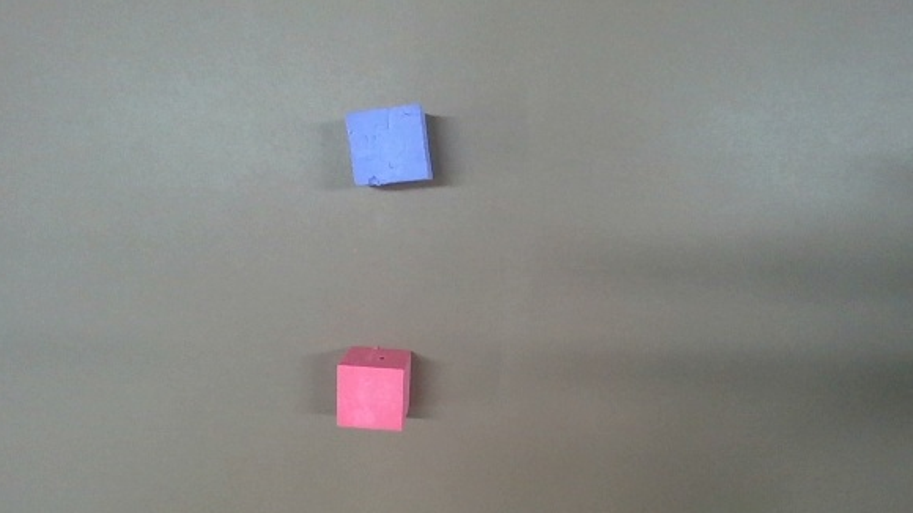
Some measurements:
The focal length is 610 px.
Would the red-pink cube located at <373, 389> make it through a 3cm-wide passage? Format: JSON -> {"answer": false}
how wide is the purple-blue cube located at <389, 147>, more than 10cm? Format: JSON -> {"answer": false}
